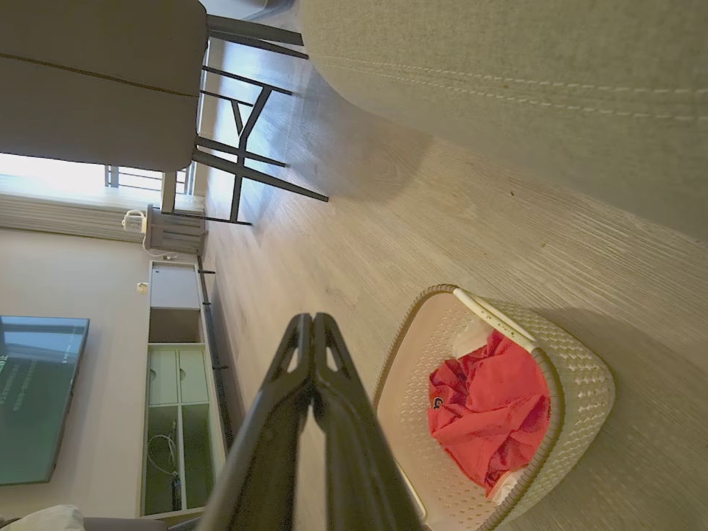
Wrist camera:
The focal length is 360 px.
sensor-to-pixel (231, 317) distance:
227 cm
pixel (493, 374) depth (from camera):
50 cm
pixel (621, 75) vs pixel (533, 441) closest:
pixel (621, 75)
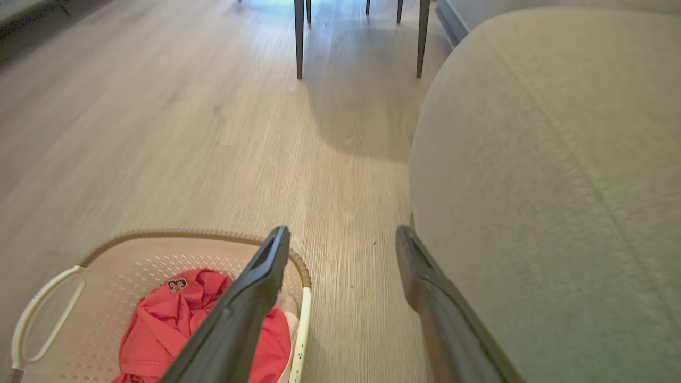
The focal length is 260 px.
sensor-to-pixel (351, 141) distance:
66 cm
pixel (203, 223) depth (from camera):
52 cm
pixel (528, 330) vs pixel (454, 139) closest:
pixel (528, 330)
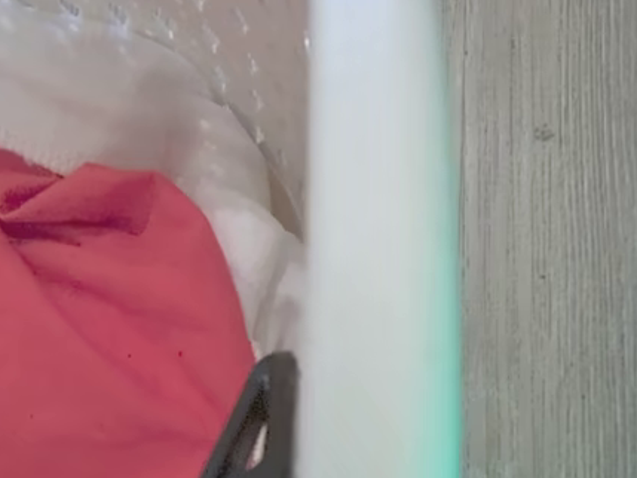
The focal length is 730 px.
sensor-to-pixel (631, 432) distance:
23 cm
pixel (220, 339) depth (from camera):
17 cm
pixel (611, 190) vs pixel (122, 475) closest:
pixel (122, 475)
